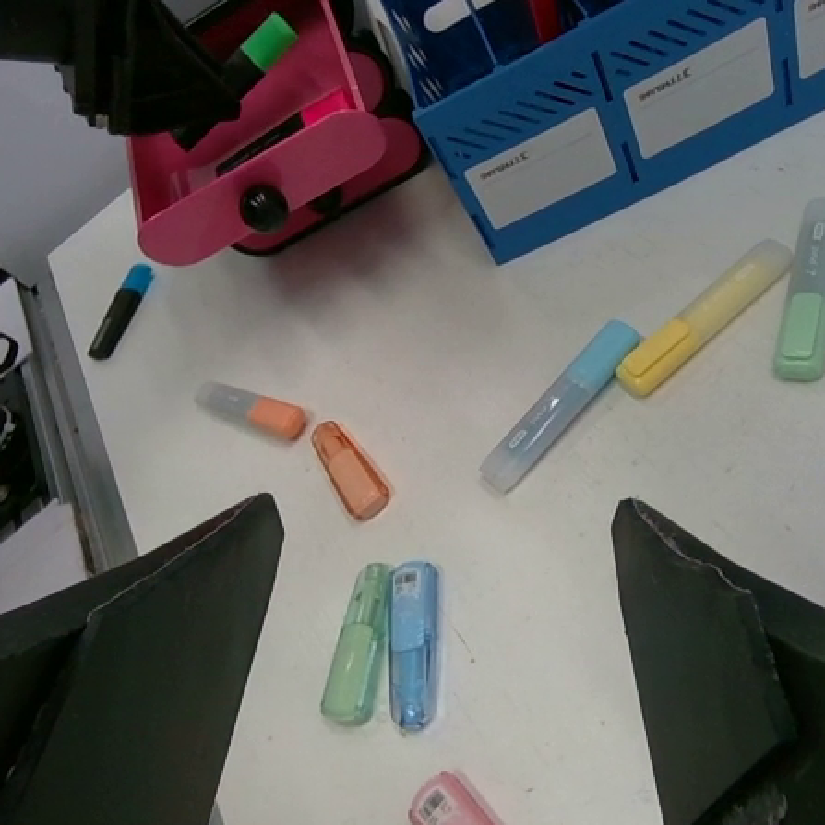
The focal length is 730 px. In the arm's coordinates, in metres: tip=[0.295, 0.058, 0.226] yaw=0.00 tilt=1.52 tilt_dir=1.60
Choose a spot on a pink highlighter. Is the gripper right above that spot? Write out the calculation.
Pink highlighter: pixel (453, 820)
Spot straight below the gripper: (648, 744)
Gap right in the image: about -0.086 m
Gap up in the image: about -0.027 m
Image right, in the arm's axes = (cos(yaw), sin(yaw)) = (cos(0.00), sin(0.00)) = (1.000, 0.000)
Image up, in the arm's axes = (-sin(yaw), cos(yaw)) = (0.000, 1.000)
Move = gap right * image right + gap up * image up = -0.086 * (1.000, 0.000) + (-0.027) * (0.000, 1.000) = (-0.086, -0.027) m
New position = tip + move = (0.295, 0.058) + (-0.086, -0.027) = (0.209, 0.031) m
Length of the move = sqrt((-0.086)^2 + (-0.027)^2) = 0.090 m
Lined up (within 0.02 m)? 0.090 >= 0.02, so no
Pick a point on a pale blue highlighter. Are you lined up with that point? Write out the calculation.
Pale blue highlighter: pixel (416, 580)
Spot straight below the gripper: (648, 744)
Gap right in the image: about -0.110 m
Gap up in the image: about 0.089 m
Image right, in the arm's axes = (cos(yaw), sin(yaw)) = (cos(0.00), sin(0.00)) = (1.000, 0.000)
Image up, in the arm's axes = (-sin(yaw), cos(yaw)) = (0.000, 1.000)
Move = gap right * image right + gap up * image up = -0.110 * (1.000, 0.000) + 0.089 * (0.000, 1.000) = (-0.110, 0.089) m
New position = tip + move = (0.295, 0.058) + (-0.110, 0.089) = (0.185, 0.147) m
Length of the move = sqrt((-0.110)^2 + 0.089^2) = 0.141 m
Lined up (within 0.02 m)? 0.141 >= 0.02, so no
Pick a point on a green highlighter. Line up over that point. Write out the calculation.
Green highlighter: pixel (805, 327)
Spot straight below the gripper: (648, 744)
Gap right in the image: about 0.108 m
Gap up in the image: about 0.185 m
Image right, in the arm's axes = (cos(yaw), sin(yaw)) = (cos(0.00), sin(0.00)) = (1.000, 0.000)
Image up, in the arm's axes = (-sin(yaw), cos(yaw)) = (0.000, 1.000)
Move = gap right * image right + gap up * image up = 0.108 * (1.000, 0.000) + 0.185 * (0.000, 1.000) = (0.108, 0.185) m
New position = tip + move = (0.295, 0.058) + (0.108, 0.185) = (0.403, 0.243) m
Length of the move = sqrt(0.108^2 + 0.185^2) = 0.214 m
Already lined up (within 0.02 m)? 0.214 >= 0.02, so no
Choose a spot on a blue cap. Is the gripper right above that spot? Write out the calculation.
Blue cap: pixel (613, 342)
Spot straight below the gripper: (648, 744)
Gap right in the image: about 0.011 m (measured parallel to the ground, though from here the point appears left of the landing spot)
Gap up in the image: about 0.209 m
Image right, in the arm's axes = (cos(yaw), sin(yaw)) = (cos(0.00), sin(0.00)) = (1.000, 0.000)
Image up, in the arm's axes = (-sin(yaw), cos(yaw)) = (0.000, 1.000)
Move = gap right * image right + gap up * image up = 0.011 * (1.000, 0.000) + 0.209 * (0.000, 1.000) = (0.011, 0.209) m
New position = tip + move = (0.295, 0.058) + (0.011, 0.209) = (0.306, 0.267) m
Length of the move = sqrt(0.011^2 + 0.209^2) = 0.209 m
Lined up (within 0.02 m)? 0.209 >= 0.02, so no
